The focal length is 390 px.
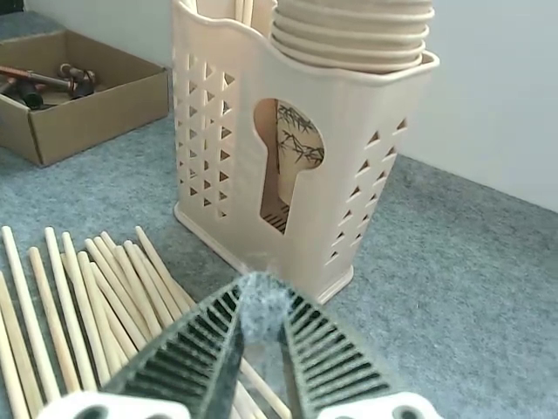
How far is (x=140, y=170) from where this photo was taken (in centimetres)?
35.0

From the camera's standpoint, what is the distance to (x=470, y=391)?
9.15 inches

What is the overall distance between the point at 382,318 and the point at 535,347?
10.6 centimetres

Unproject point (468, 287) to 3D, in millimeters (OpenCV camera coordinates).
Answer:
(137, 59, 302)

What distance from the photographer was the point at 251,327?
110mm

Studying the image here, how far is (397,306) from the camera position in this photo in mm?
275

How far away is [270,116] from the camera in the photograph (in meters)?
0.208

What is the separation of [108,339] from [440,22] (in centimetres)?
39.1

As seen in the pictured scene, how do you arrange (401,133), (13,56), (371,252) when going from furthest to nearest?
(13,56) → (371,252) → (401,133)

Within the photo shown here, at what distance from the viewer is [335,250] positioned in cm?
23.3

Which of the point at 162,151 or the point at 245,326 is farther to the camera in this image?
the point at 162,151

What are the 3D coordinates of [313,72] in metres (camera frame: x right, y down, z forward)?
(0.010, -0.058, 0.167)

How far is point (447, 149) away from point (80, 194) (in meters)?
0.368

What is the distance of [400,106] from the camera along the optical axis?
0.185m

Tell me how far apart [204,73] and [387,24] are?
0.354 ft

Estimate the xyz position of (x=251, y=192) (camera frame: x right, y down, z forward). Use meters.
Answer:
(-0.022, -0.010, 0.234)

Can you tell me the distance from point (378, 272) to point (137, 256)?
174 mm

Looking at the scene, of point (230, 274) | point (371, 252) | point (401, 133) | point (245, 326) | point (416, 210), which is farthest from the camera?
point (416, 210)

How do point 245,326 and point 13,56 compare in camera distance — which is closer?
point 245,326

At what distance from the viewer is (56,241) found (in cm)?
27.0

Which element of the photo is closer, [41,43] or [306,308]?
[306,308]

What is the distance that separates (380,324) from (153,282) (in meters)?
0.150

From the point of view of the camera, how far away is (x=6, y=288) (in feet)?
0.758
